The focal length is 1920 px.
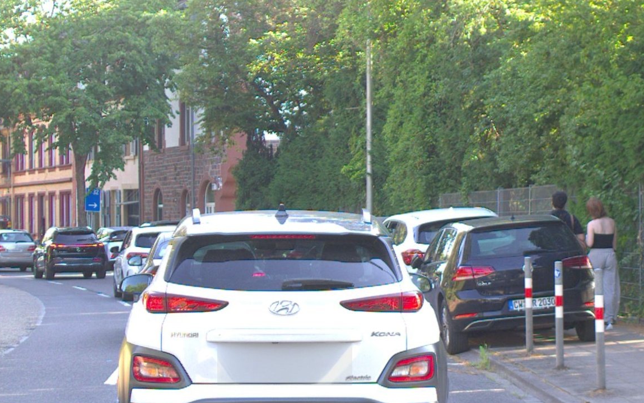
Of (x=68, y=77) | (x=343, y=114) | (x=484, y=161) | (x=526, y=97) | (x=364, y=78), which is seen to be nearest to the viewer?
(x=526, y=97)

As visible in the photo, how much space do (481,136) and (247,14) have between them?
22.6m

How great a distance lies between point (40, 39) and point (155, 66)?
5730 mm

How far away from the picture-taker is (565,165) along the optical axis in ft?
104

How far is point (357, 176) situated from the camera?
5088cm

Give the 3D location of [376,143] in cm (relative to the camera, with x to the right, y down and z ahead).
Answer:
(134, -139, 4698)

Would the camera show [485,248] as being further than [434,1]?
No

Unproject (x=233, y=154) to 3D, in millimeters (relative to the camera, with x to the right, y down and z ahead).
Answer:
(-3381, -1772, 73554)

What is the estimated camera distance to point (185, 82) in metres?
74.0

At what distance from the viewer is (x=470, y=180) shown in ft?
129

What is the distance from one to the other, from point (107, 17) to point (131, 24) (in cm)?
99

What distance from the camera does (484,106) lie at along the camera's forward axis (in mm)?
36293

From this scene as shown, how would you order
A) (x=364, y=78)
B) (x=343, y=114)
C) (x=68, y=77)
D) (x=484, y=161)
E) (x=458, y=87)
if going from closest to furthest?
(x=484, y=161)
(x=458, y=87)
(x=364, y=78)
(x=343, y=114)
(x=68, y=77)

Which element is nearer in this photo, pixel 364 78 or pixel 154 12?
pixel 364 78

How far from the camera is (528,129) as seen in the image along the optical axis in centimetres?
3439

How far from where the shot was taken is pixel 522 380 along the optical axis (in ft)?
59.6

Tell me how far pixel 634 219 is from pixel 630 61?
214cm

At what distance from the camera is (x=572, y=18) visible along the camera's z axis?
87.2ft

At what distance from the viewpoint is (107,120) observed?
71.3 meters

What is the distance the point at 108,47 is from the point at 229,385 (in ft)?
208

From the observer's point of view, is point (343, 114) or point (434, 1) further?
point (343, 114)

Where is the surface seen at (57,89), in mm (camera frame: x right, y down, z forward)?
(-9730, -4105, 70688)

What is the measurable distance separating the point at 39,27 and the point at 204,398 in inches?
2555
